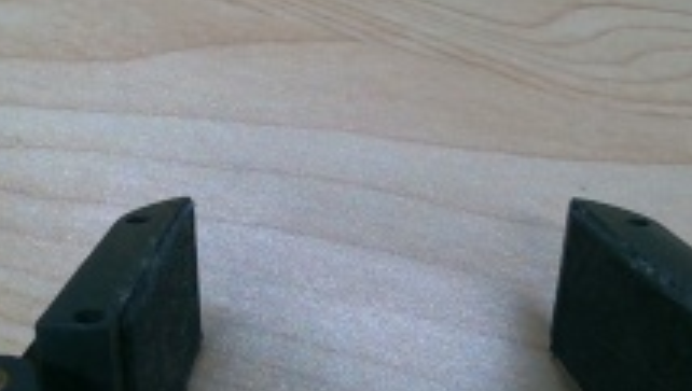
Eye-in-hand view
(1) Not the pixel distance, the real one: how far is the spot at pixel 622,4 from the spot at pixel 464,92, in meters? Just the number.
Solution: 0.042
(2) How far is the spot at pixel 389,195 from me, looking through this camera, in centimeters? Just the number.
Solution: 12.3
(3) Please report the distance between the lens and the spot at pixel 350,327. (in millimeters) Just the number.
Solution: 110
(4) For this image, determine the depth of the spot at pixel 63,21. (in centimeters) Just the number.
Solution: 14.0
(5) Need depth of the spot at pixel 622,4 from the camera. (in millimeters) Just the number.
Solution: 148
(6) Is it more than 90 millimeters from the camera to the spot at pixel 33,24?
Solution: yep
